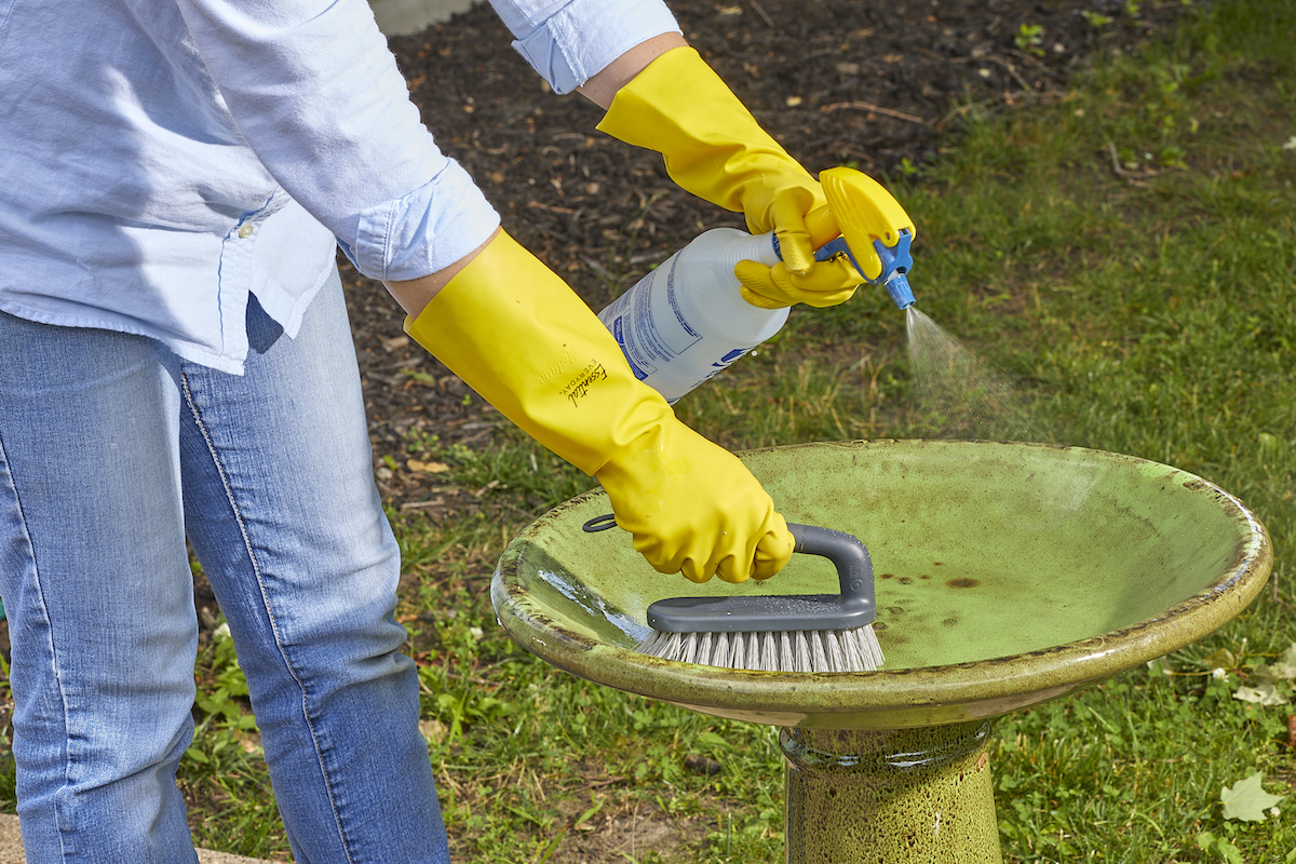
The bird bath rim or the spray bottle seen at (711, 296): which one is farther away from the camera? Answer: Checking the bird bath rim against the spray bottle seen at (711, 296), the farther from the camera turns out to be the spray bottle.
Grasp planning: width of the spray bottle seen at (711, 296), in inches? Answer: The true width of the spray bottle seen at (711, 296) is 3.3 inches.
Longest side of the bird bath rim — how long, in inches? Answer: At its longest, the bird bath rim measures roughly 16.6 inches.
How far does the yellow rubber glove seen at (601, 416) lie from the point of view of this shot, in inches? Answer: The yellow rubber glove seen at (601, 416) has a depth from the camera of 45.8 inches.
